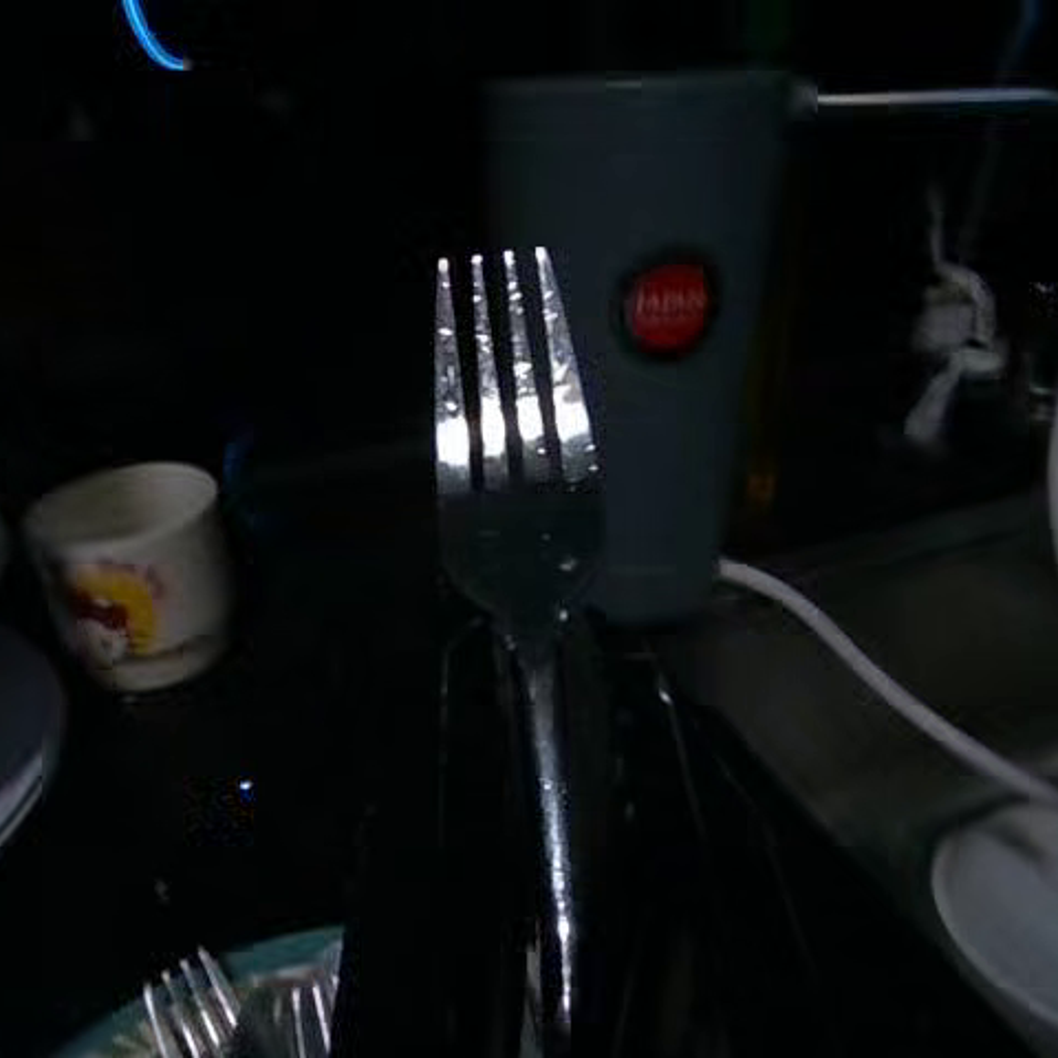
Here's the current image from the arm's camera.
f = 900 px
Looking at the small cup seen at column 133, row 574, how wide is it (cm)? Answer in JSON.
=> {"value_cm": 8.0}
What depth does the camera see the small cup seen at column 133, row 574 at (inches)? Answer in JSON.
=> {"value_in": 15.6}
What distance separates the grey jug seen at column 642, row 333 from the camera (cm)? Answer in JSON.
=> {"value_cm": 37.9}
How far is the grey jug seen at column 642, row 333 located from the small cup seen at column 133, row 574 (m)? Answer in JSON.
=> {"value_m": 0.245}
